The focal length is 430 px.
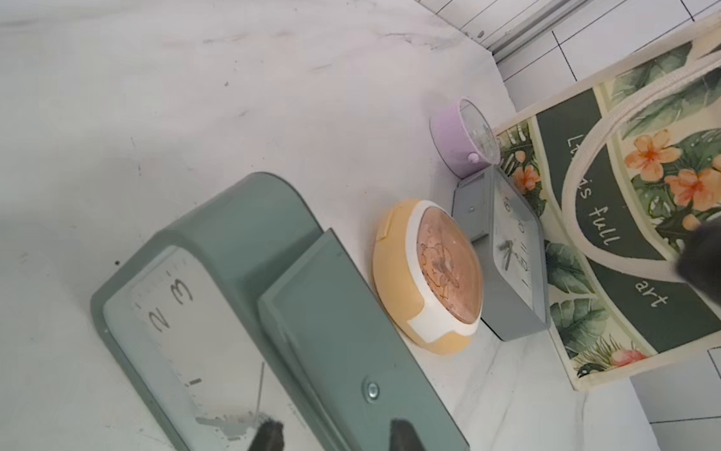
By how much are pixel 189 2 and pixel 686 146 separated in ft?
1.33

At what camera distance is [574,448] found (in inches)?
17.66

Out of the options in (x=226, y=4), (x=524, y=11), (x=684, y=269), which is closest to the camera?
(x=684, y=269)

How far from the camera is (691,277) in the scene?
0.467 feet

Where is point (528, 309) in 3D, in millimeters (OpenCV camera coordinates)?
(143, 67, 392)

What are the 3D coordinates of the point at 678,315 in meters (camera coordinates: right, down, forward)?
(0.291, 0.075, 0.430)

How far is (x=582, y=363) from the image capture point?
49.2 cm

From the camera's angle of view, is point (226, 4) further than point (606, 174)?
No

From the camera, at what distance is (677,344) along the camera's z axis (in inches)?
17.35

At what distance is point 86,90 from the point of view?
0.20m

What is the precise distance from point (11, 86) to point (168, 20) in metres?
0.10

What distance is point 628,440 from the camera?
1.844 ft

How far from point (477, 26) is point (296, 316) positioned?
769mm

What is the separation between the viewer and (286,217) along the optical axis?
13.8cm

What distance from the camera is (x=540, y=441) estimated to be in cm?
40.5

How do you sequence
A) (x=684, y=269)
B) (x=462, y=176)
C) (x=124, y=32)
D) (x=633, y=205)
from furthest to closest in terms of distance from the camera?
(x=462, y=176) > (x=633, y=205) > (x=124, y=32) > (x=684, y=269)

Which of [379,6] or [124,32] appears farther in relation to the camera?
[379,6]

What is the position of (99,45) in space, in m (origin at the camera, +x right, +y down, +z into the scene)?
(-0.137, -0.088, 0.211)

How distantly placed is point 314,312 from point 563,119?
0.44m

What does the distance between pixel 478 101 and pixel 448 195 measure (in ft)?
0.78

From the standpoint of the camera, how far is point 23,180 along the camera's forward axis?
6.55 inches

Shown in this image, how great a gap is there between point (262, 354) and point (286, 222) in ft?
0.13

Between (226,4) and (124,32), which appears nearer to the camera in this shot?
(124,32)
